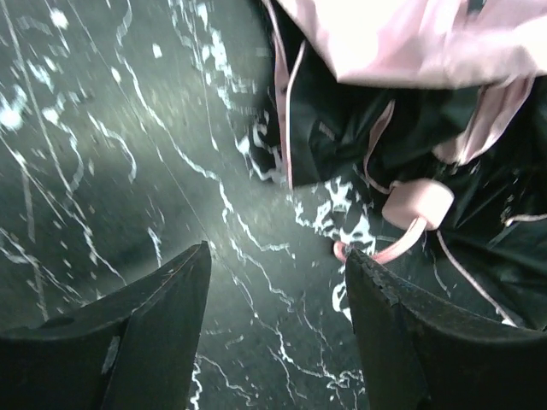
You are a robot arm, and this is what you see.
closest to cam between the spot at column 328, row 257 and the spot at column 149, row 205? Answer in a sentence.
Between the spot at column 328, row 257 and the spot at column 149, row 205, the one closer to the camera is the spot at column 149, row 205.
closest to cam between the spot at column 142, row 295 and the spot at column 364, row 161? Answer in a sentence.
Between the spot at column 142, row 295 and the spot at column 364, row 161, the one closer to the camera is the spot at column 142, row 295.
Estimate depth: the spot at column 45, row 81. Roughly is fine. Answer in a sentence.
Along the camera's viewing axis, the spot at column 45, row 81 is 191 millimetres out.
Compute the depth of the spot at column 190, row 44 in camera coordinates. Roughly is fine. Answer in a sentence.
Seen from the camera, the spot at column 190, row 44 lies at a depth of 219 millimetres.
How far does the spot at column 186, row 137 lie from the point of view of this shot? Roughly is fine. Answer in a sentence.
The distance from the camera to the spot at column 186, row 137 is 223 millimetres.
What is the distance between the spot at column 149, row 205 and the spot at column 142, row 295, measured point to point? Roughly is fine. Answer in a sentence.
The distance of the spot at column 149, row 205 from the spot at column 142, row 295 is about 133 millimetres.
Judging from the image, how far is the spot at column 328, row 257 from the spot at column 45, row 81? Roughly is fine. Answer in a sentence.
The distance of the spot at column 328, row 257 from the spot at column 45, row 81 is about 206 millimetres.
